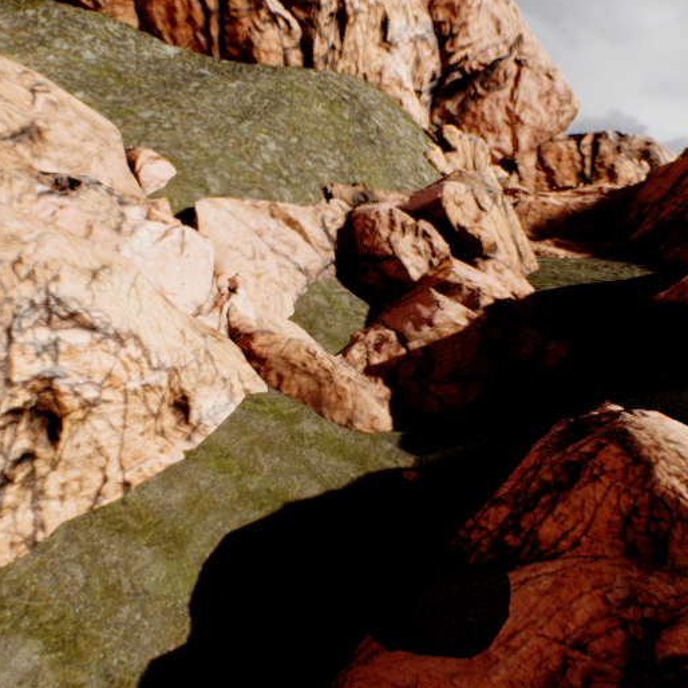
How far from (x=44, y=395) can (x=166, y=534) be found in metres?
5.00

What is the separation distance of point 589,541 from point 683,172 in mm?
42449

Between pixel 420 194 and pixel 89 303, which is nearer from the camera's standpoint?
pixel 89 303

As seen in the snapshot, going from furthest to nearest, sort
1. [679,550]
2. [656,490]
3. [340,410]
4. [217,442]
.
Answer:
[340,410] > [217,442] > [656,490] > [679,550]

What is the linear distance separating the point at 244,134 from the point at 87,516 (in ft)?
92.7

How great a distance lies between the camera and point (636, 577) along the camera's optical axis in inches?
278

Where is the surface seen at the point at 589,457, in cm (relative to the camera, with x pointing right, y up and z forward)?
(501, -235, 910)

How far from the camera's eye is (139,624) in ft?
32.0

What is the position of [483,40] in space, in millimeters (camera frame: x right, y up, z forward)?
(17647, 38733, 57856)

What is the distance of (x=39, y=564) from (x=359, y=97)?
46.3 metres

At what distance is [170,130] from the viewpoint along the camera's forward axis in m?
28.4

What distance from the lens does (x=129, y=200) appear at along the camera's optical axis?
55.3 feet

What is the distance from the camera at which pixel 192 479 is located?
13108 mm

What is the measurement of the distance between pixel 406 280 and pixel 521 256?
37.1ft

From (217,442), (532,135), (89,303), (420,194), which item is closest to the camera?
(89,303)

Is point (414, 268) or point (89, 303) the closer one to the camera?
point (89, 303)

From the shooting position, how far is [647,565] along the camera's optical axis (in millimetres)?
7333

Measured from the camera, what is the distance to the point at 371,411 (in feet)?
55.8

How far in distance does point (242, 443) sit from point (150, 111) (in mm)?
26618

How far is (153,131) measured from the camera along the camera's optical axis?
91.1 ft

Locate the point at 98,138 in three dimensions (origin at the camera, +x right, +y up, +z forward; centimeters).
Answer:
(-1369, 1136, 2332)

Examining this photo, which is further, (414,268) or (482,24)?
(482,24)

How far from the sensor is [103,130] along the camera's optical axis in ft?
81.6
